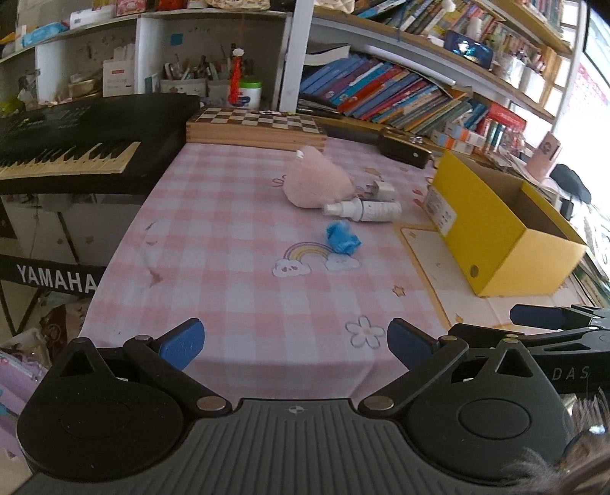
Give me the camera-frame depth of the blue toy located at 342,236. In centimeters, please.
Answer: 33.1 cm
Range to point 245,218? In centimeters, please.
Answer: 36.2 cm
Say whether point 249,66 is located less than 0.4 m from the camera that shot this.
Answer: no
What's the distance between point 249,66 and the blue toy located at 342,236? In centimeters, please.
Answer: 71.1 cm
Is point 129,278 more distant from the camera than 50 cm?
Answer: no
